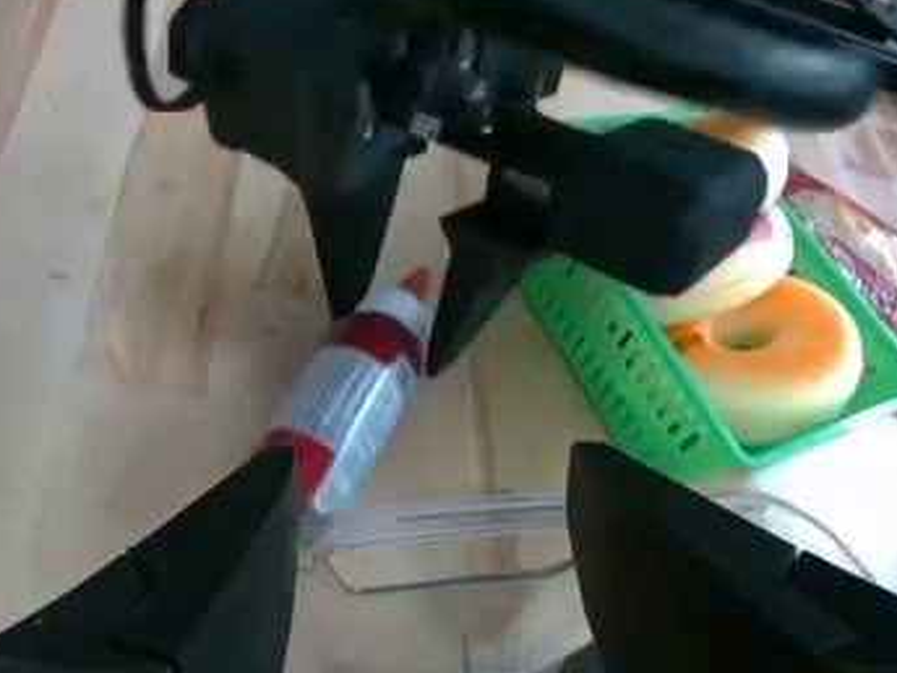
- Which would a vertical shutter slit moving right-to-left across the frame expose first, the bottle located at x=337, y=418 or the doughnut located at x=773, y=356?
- The doughnut.
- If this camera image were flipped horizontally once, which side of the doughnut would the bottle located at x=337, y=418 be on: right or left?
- Right.
